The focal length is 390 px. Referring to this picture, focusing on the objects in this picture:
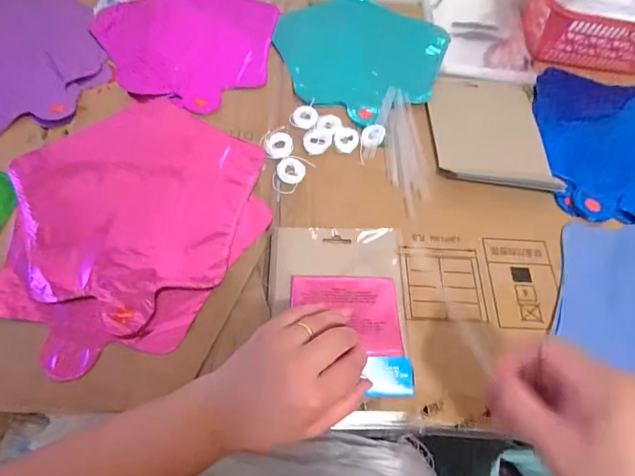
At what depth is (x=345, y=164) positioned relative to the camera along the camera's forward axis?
418mm

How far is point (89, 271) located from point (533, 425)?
35.1cm

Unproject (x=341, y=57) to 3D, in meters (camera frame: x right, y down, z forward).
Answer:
(0.036, -0.266, 0.574)

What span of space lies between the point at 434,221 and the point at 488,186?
0.081m

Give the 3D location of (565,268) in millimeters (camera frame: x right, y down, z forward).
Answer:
(241, 29, 383)

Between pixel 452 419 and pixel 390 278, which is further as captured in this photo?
pixel 390 278

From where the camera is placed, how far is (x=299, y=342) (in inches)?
10.67

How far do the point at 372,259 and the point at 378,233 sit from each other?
1.04 inches

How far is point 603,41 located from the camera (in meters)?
0.509

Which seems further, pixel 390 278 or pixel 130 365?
pixel 390 278

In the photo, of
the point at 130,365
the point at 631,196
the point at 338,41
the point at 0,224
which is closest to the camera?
the point at 130,365

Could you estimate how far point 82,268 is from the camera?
1.107 ft

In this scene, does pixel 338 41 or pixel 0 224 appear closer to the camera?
pixel 0 224

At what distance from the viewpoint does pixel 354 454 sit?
0.494m

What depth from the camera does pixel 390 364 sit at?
0.319 meters

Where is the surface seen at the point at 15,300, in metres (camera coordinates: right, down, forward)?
(-0.253, 0.052, 0.319)

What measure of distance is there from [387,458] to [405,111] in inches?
17.06

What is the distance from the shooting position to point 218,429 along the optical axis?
0.256 metres

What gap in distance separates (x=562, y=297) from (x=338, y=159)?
254 mm

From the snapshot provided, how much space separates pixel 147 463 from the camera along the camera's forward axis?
24.7 centimetres

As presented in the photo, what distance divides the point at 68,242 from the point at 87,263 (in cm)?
2.9

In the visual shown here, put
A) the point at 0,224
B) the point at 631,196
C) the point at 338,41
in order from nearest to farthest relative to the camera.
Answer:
1. the point at 0,224
2. the point at 631,196
3. the point at 338,41

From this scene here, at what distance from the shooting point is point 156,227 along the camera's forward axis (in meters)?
0.370
